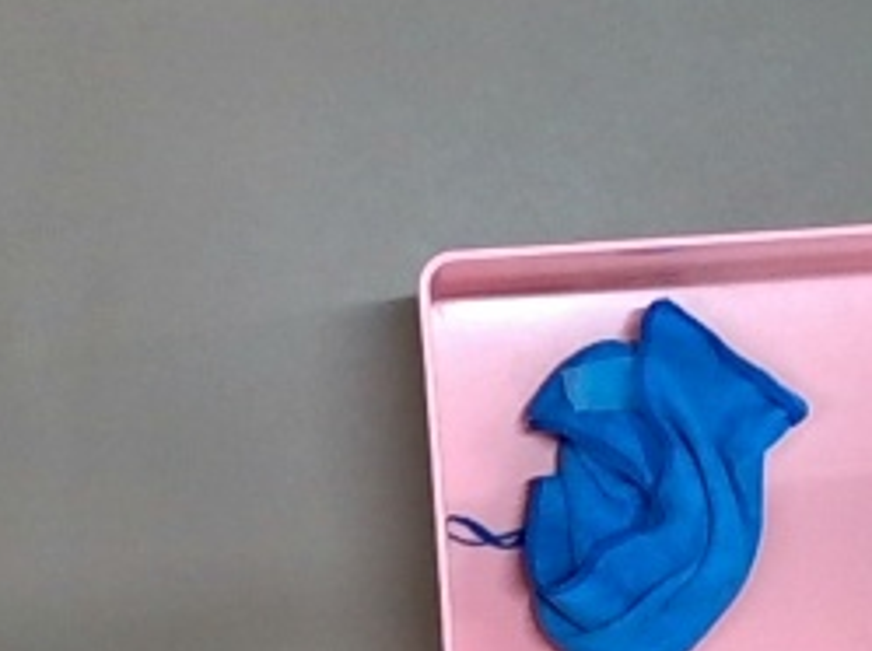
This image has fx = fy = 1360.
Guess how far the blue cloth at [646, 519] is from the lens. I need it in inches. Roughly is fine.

about 25 in

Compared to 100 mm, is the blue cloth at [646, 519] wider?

yes

